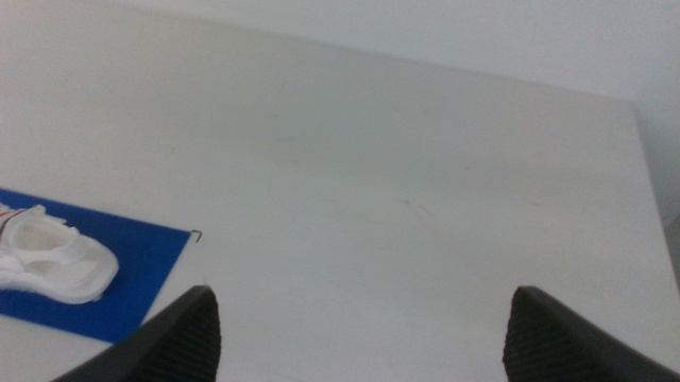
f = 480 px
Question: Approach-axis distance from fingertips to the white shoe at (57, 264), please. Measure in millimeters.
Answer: 195 millimeters

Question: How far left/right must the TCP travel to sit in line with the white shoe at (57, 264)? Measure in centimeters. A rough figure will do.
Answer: left by 20 centimeters

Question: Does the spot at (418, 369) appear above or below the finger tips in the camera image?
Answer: below

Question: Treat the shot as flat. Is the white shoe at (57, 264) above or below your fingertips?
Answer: above

